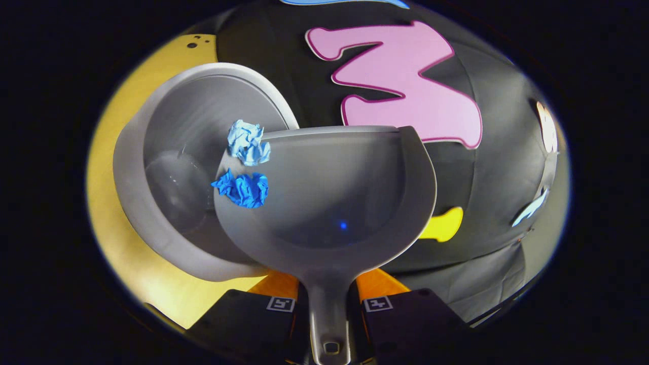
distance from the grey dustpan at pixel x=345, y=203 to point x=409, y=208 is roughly 6 cm
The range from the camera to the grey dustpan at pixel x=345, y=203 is 16 cm.
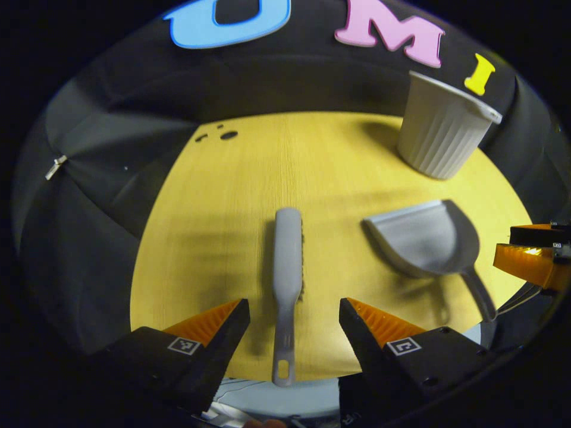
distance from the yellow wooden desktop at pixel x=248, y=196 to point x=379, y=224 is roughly 24 cm
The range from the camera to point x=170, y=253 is 29 cm.
